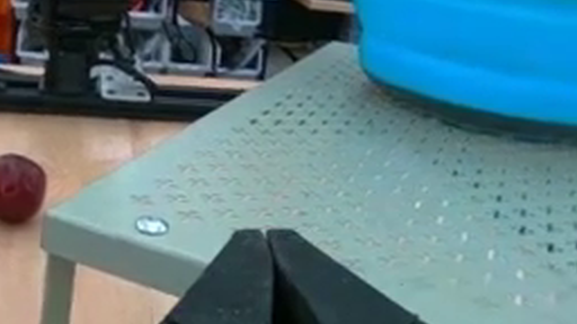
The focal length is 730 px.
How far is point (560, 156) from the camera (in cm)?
28.7
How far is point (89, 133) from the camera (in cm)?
70.2
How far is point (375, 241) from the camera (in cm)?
19.8
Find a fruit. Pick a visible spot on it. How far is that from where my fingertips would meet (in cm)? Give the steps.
Where the fingertips would meet: pixel (260, 258), depth ≈ 10.9 cm
Fruit: pixel (14, 176), depth ≈ 49.7 cm
Forward = object depth - fingertip depth = 49.7 - 10.9 = 38.8 cm
Right of the fingertips ≈ -13.0 cm
Down from the fingertips ≈ 1.0 cm
Straight-line distance = √(forward² + right² + down²) = √(38.8² + (-13.0)² + 1.0²) = 40.9 cm
